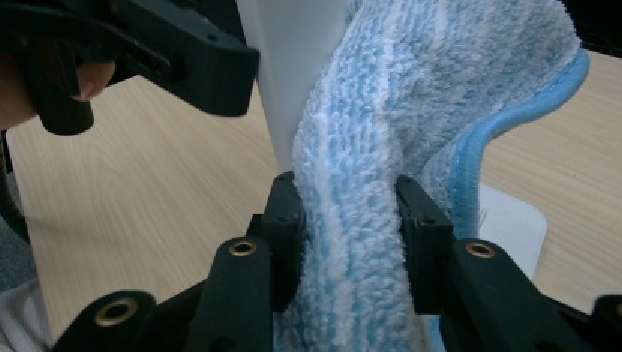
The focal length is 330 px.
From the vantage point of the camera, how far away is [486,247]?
6.9cm

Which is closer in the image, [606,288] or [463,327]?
[463,327]

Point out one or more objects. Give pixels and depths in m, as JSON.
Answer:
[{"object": "blue-and-white striped terry cloth", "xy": [415, 93], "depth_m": 0.089}]

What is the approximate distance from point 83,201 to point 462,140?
313mm

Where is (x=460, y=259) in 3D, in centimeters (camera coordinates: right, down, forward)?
(3.0, 1.7, 6.5)

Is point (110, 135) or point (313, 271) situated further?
point (110, 135)

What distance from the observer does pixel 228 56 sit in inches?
3.38

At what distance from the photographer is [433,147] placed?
0.101 meters

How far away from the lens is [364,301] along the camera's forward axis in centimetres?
6.9

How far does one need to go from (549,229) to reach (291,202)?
0.765ft

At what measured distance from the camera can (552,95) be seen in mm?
98

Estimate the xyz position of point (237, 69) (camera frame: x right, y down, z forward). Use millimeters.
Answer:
(-20, -29, 89)

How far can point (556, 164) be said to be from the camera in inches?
10.78

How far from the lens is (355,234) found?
0.075 metres

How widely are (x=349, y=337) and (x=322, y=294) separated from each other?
0.033ft

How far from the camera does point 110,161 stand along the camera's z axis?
323mm

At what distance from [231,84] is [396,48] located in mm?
46

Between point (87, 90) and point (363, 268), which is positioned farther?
point (87, 90)
